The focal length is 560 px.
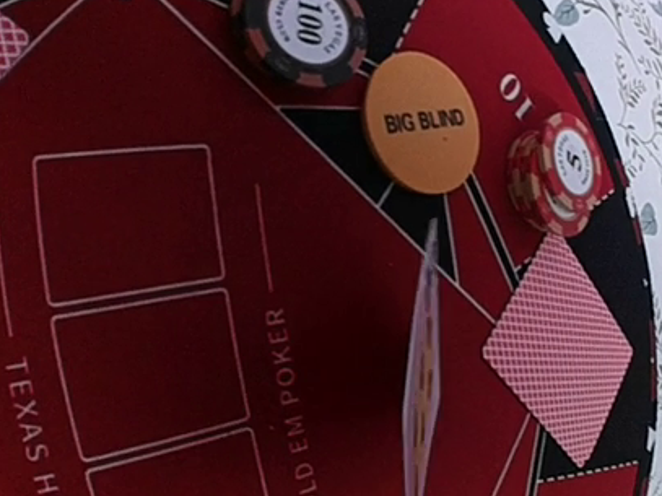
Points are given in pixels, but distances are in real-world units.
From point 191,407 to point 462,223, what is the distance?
0.354 feet

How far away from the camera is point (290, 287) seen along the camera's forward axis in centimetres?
15.1

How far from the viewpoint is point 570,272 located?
21.6cm

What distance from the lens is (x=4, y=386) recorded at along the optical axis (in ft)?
0.361

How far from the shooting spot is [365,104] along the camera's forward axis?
164mm

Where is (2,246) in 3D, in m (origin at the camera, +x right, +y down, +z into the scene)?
(-0.076, -0.001, 0.113)

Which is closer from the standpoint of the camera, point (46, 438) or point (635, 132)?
point (46, 438)

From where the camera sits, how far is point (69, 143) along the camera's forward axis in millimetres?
123

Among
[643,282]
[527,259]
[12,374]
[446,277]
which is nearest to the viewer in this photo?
[12,374]

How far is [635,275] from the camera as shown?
24.8 centimetres

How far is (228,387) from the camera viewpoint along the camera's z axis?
139 millimetres

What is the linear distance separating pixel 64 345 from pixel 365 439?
89mm

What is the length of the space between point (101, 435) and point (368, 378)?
7.8 centimetres

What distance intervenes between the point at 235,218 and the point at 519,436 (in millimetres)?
134

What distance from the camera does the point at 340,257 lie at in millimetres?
160

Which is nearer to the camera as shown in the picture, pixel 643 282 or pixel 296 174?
pixel 296 174

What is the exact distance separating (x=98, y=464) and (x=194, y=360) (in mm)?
36

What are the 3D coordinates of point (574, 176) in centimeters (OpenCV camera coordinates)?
(9.3, -2.8, 19.7)

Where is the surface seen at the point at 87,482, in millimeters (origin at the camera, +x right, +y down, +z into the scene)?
(-60, 55, 117)

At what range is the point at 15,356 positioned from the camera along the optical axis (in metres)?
0.112

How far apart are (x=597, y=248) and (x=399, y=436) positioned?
133mm

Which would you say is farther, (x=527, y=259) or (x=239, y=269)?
(x=527, y=259)

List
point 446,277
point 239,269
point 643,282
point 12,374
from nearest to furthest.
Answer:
point 12,374 → point 239,269 → point 446,277 → point 643,282
